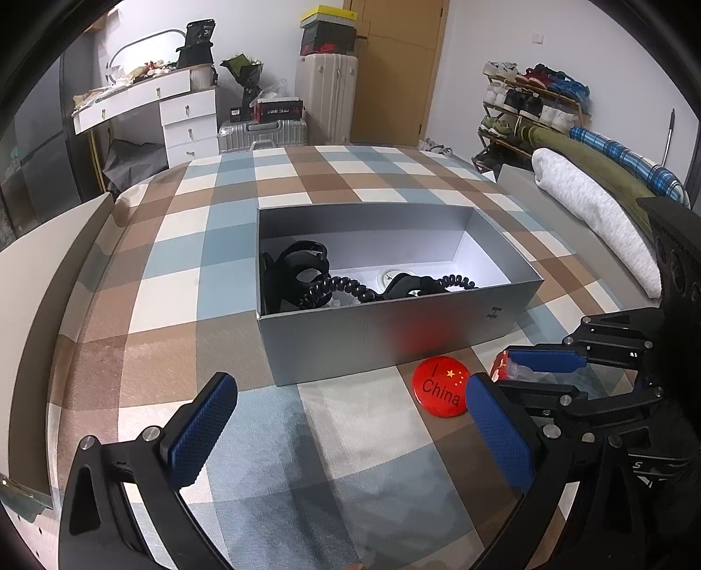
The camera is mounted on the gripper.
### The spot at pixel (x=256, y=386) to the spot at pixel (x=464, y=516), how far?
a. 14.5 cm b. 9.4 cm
a

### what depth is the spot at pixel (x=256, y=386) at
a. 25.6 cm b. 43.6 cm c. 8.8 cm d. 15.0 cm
d

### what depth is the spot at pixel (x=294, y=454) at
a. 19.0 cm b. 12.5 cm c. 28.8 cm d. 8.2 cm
b

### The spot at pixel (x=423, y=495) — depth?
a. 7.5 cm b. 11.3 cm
b

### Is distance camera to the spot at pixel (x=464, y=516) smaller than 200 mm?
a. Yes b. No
a

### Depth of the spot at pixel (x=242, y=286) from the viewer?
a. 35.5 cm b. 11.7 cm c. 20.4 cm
c

